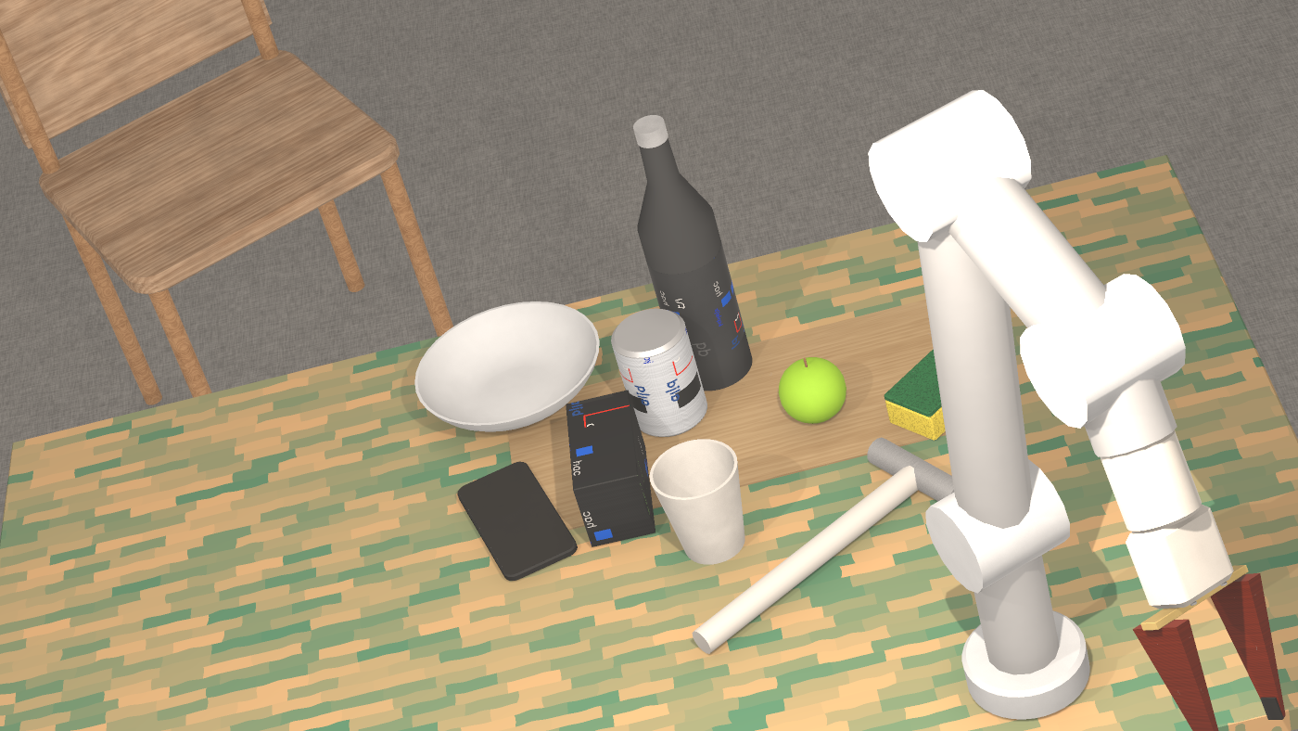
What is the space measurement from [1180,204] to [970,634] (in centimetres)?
62.6

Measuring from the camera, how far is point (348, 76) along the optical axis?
5.078 metres

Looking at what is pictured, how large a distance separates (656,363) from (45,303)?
2.305 metres

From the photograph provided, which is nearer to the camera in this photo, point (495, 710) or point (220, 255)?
point (495, 710)

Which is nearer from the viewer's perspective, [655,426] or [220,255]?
[655,426]

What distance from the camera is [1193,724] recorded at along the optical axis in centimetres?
200.5

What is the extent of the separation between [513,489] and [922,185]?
861 millimetres

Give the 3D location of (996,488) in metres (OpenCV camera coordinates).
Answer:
(0.275, 0.097, 2.192)

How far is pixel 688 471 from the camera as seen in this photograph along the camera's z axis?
2.587 m

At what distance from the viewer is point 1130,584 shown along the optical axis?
2433 millimetres

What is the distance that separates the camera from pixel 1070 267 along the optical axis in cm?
196.9

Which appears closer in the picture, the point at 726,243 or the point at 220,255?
the point at 220,255

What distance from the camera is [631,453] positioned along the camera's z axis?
260.6cm

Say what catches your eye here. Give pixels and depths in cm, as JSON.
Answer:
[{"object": "can", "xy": [659, 372], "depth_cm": 267.6}, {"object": "hammer", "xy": [830, 539], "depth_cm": 253.2}]

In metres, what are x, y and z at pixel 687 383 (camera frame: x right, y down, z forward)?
(0.038, 0.018, 2.700)

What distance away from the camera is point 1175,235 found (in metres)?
2.798

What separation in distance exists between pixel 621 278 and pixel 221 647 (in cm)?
183.9

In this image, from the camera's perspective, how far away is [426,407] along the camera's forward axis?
278.5 centimetres
